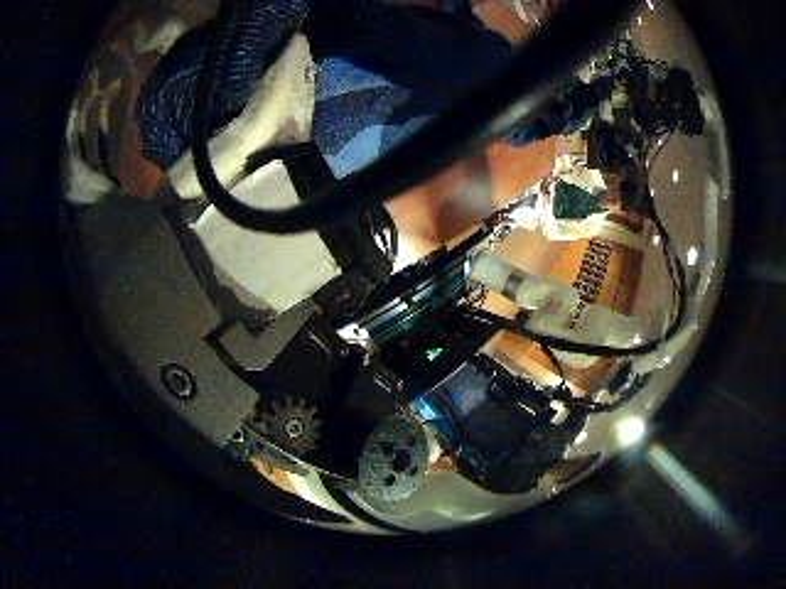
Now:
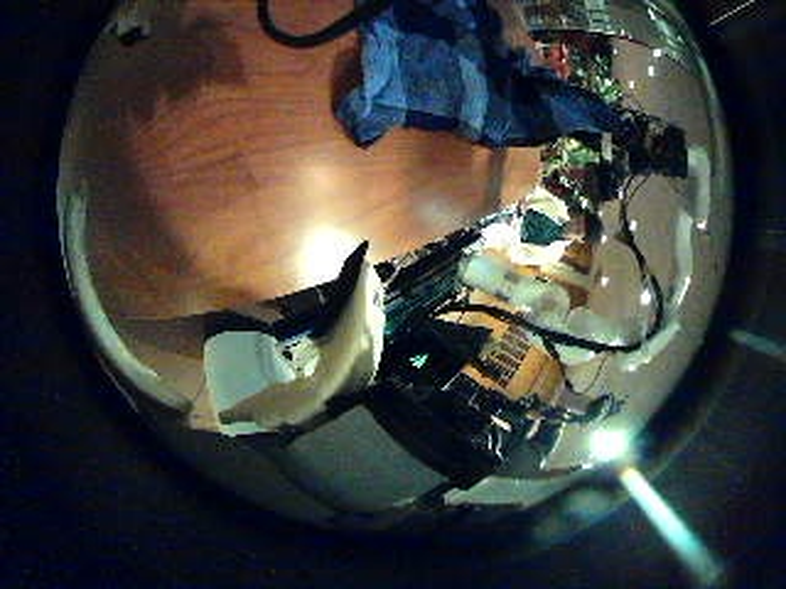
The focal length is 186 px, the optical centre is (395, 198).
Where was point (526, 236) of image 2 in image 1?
[561, 212]
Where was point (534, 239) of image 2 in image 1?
[569, 214]
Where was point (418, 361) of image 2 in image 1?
[433, 354]
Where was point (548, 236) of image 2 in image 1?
[585, 209]
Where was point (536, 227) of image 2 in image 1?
[569, 200]
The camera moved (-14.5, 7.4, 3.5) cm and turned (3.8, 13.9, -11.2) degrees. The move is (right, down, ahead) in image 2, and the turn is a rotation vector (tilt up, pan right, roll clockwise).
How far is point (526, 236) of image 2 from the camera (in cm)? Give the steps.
Match in image 1: (561, 212)
Lens distortion: too large to triangulate
Depth: about 111.1 cm
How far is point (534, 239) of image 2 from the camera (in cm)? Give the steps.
Match in image 1: (569, 214)
Lens distortion: too large to triangulate
Depth: about 107.6 cm
